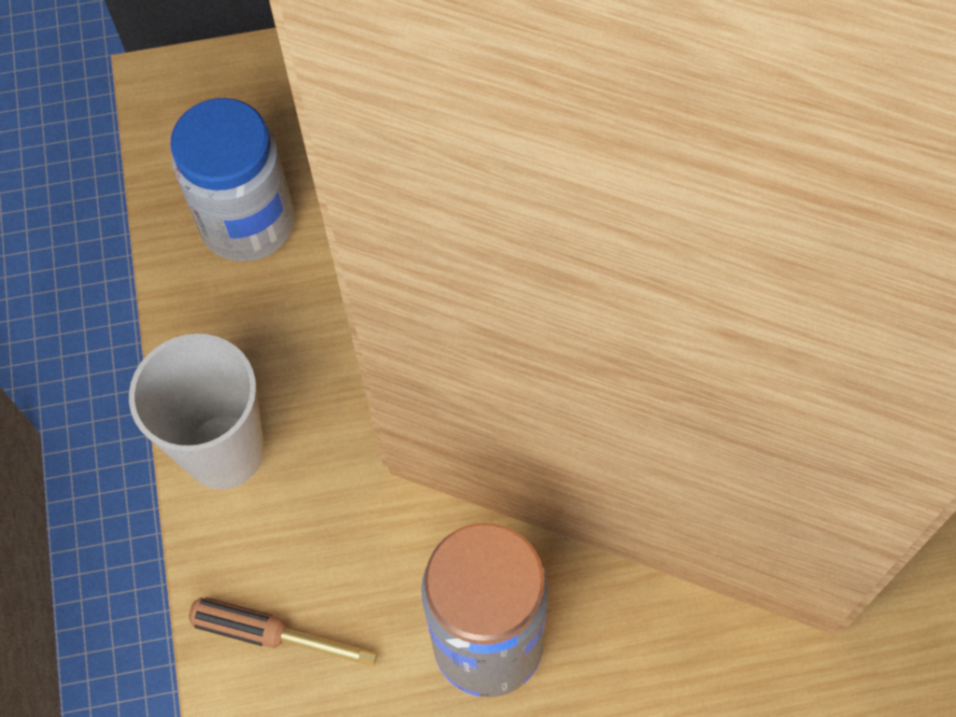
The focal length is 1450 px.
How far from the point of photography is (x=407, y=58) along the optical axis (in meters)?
0.48

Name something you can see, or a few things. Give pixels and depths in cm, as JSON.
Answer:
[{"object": "cup", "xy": [201, 408], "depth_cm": 91.8}]

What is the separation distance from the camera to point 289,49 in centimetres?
51.3

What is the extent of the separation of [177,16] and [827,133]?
33.14 inches

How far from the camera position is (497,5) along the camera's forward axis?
0.44 meters

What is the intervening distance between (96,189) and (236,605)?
1.04 m

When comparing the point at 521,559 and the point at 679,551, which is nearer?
the point at 521,559

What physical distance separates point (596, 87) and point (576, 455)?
1.099ft

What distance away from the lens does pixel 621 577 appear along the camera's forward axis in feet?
2.92

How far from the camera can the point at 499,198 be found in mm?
545

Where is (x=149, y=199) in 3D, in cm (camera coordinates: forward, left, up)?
(100.5, 22.7, 11.0)

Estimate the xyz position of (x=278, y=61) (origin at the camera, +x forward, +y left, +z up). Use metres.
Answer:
(1.049, 0.144, 0.215)

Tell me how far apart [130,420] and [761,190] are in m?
1.30

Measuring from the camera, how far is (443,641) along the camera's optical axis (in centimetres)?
75.7

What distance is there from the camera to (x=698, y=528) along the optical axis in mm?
794

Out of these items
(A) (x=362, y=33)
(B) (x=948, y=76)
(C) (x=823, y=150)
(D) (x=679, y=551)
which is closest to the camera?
(B) (x=948, y=76)

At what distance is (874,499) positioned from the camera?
0.67 m

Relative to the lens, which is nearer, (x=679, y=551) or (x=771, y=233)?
(x=771, y=233)
